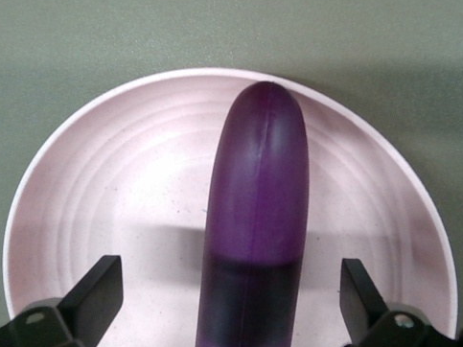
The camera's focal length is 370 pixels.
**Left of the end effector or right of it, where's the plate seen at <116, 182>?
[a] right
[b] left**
[b] left

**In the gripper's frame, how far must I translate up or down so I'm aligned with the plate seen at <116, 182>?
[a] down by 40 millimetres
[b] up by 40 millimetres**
[b] up by 40 millimetres

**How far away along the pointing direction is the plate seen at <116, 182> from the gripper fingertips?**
15 millimetres

